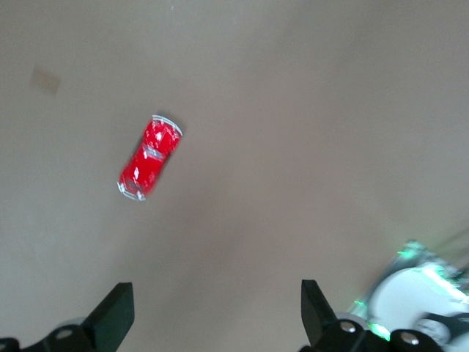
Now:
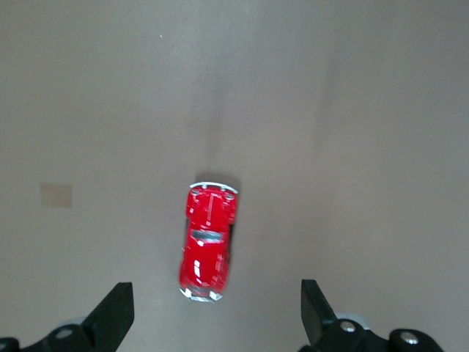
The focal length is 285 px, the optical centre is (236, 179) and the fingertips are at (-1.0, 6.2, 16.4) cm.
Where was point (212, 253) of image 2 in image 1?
[151, 167]
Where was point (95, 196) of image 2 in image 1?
[77, 95]
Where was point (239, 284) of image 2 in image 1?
[160, 196]
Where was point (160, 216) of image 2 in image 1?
[121, 129]
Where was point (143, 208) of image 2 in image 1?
[111, 119]
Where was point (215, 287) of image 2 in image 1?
[143, 190]
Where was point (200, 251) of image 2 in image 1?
[142, 162]
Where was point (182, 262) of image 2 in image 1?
[126, 165]
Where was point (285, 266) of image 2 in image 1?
[194, 194]
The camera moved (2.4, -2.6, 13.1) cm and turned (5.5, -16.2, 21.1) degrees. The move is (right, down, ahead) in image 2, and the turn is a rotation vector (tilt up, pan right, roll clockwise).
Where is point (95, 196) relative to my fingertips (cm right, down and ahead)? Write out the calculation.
In image 1: (77, 95)
Lens distortion: small
Corrected for the turn = (77, 95) rotated by (-5.5, 16.2, -21.1) degrees = (159, 172)
Parallax in x = 159 - 95 = 64 px
Pixels from centre = 159 - 236 = -77 px
Depth = (focal length * move right - pixels from centre * move ahead) / parallax = (285 * 2.4 - (-77) * 13.1) / 64 = (684 - (-1008.7)) / 64 = 1692.7 / 64 = 26.4 cm
Right of the camera = (x - centre x) * depth / focal length = (95 - 236) * 26.4 / 285 = -13.1 cm
Down from the camera = (y - centre y) * depth / focal length = (196 - 179) * 26.4 / 285 = 1.6 cm
From the fingertips = (right, down, depth) - fingertips = (-13.1, 1.6, 26.4) - (-1.0, 6.2, 16.4) = (-12.1, -4.6, 10.0) cm
Would closing now pinch that exact spot? no
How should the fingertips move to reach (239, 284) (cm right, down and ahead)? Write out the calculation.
In image 1: (160, 196)
Lens distortion: small
Corrected for the turn = (160, 196) rotated by (-5.5, 16.2, -21.1) degrees = (256, 234)
Parallax in y = 234 - 284 = -50 px
Pixels from centre = 234 - 179 = 55 px
Depth = (focal length * move down - pixels from centre * move ahead) / parallax = (285 * (-2.6) - 55 * 13.1) / (-50) = (-741 - 720.5) / (-50) = -1461.5 / (-50) = 29.2 cm
Right of the camera = (x - centre x) * depth / focal length = (239 - 236) * 29.2 / 285 = 0.3 cm
Down from the camera = (y - centre y) * depth / focal length = (284 - 179) * 29.2 / 285 = 10.8 cm
From the fingertips = (right, down, depth) - fingertips = (0.3, 10.8, 29.2) - (-1.0, 6.2, 16.4) = (1.3, 4.6, 12.8) cm
Would closing now pinch that exact spot? no
